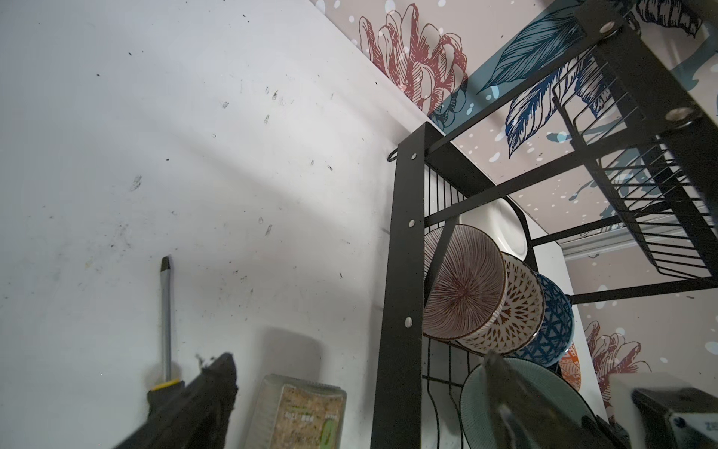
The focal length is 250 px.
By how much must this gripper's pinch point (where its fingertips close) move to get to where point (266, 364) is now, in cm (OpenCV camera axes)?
(-7.0, 5.4, 10.1)

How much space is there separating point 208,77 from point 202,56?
0.077 ft

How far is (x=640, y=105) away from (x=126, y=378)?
347 millimetres

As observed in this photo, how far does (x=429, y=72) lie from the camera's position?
1.629 ft

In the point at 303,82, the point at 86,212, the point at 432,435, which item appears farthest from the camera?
the point at 303,82

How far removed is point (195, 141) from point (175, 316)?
13.4 cm

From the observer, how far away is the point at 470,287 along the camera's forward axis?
27.9cm

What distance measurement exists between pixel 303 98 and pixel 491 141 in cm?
47.1

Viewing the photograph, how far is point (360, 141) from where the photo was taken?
358 mm

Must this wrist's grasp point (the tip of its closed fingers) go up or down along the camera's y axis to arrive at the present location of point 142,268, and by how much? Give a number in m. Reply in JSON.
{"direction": "up", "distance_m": 0.020}

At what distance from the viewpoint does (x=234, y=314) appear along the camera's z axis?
0.193 metres

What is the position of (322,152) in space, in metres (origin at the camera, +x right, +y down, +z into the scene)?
(-0.043, -0.075, 0.307)

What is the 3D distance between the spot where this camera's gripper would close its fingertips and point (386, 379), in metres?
0.141

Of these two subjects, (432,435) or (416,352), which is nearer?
(416,352)

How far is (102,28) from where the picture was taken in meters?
0.206

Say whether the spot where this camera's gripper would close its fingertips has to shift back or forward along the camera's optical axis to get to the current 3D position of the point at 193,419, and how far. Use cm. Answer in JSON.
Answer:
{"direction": "back", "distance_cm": 2.2}

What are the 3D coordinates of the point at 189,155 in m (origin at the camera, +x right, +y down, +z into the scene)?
(-0.142, -0.050, 0.213)

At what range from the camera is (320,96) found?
0.339m

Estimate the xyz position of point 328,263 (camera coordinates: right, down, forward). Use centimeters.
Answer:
(-3.0, 4.2, 25.9)

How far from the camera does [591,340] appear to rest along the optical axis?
0.692 m

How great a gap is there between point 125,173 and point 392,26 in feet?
1.493

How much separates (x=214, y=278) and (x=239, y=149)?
0.115 metres

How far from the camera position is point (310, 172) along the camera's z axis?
0.284 metres

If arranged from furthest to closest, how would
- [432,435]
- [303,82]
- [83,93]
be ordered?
[303,82] > [432,435] > [83,93]

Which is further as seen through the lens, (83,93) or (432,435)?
(432,435)

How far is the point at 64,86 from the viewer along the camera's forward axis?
0.178 m

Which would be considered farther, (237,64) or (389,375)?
(237,64)
